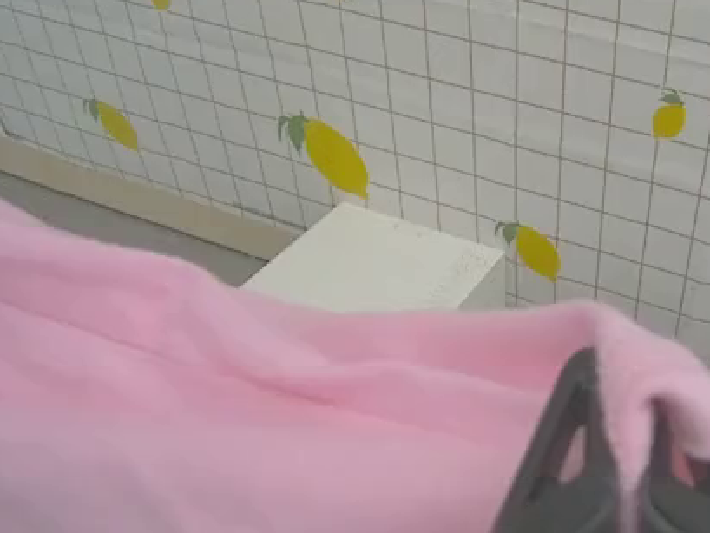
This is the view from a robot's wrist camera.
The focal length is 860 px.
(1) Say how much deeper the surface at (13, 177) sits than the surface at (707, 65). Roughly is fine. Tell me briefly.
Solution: The surface at (13, 177) is 741mm farther back.
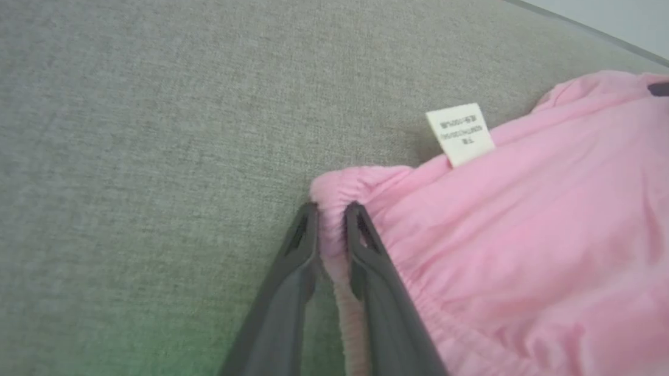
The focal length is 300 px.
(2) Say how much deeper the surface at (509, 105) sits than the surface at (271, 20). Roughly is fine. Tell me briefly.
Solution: The surface at (509, 105) is 21mm farther back.
